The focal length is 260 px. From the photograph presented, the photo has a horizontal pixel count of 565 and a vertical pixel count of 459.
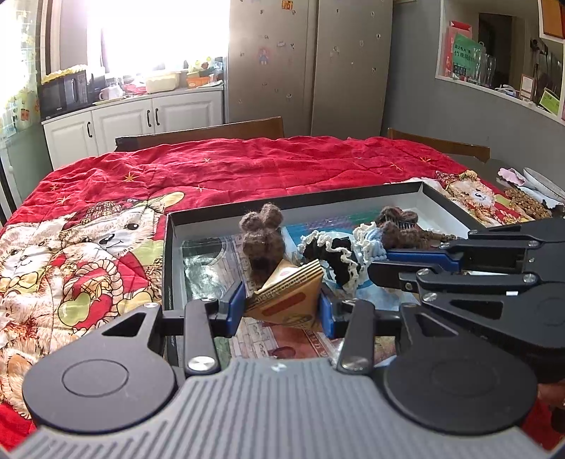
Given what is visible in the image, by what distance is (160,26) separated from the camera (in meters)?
1.423

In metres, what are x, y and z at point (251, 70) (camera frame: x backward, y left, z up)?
(-1.126, 0.138, 0.752)

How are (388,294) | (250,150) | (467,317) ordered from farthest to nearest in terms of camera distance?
(250,150) > (388,294) > (467,317)

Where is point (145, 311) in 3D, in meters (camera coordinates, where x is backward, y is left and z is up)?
(-0.084, 0.049, -0.032)

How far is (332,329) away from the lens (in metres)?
0.100

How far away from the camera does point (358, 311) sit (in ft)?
0.313

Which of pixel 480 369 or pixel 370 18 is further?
pixel 370 18

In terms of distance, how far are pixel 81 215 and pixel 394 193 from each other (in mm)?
415

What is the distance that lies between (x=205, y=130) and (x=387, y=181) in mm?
482

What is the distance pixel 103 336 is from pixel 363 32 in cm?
157.4

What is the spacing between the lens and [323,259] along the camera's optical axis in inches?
7.63

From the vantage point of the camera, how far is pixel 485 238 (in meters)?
0.137

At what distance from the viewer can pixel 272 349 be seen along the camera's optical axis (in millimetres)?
160

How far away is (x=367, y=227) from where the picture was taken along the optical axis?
19.7cm

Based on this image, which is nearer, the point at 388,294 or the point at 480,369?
the point at 480,369

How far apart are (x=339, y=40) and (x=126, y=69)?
1570 millimetres

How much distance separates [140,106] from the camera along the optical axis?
1367mm

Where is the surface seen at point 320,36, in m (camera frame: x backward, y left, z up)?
(-1.081, -0.206, 0.956)

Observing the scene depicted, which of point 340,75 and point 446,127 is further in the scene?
point 340,75

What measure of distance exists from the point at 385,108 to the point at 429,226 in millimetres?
1426

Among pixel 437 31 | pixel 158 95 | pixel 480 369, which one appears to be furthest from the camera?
pixel 158 95

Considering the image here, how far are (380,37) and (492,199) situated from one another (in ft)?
4.139

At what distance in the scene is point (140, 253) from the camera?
234 mm
